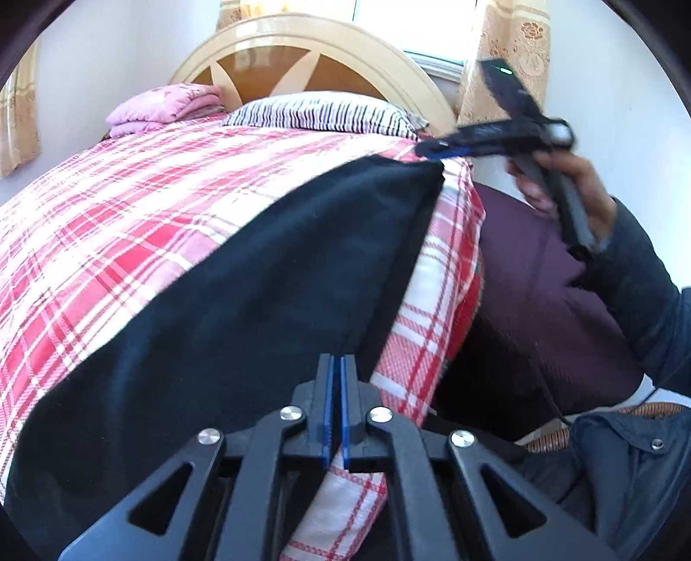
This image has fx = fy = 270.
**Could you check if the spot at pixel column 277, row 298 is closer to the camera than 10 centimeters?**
no

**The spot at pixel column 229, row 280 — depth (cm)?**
17.2

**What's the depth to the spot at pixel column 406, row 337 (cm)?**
16.0

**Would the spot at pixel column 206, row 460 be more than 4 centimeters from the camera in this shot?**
yes

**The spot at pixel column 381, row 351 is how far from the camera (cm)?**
14.9

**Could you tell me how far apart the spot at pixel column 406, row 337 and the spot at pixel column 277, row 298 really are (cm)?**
8.5

